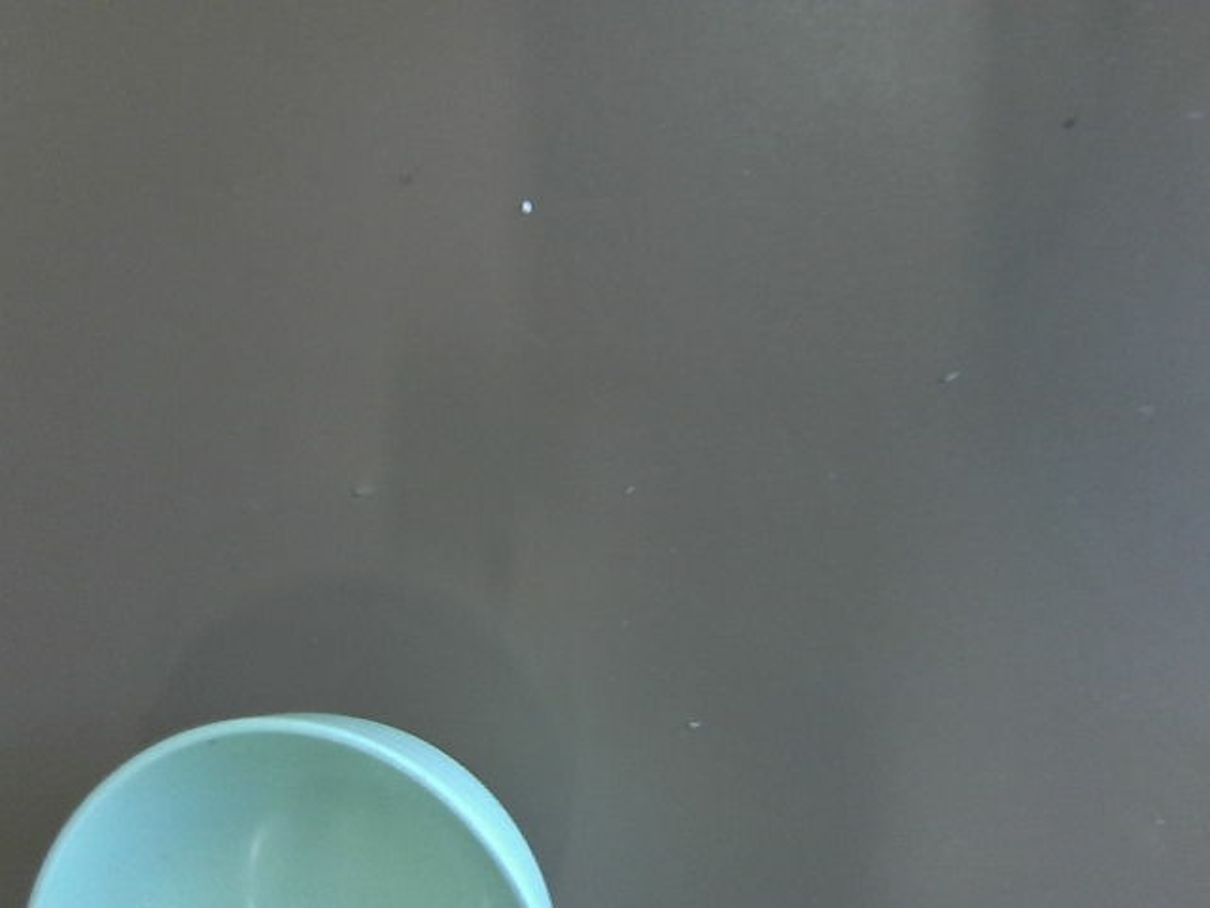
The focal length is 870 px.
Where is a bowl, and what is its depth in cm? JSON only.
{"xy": [267, 812], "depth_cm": 25.5}
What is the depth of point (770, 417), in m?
0.24
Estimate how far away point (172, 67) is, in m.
0.27
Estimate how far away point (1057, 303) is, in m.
0.23
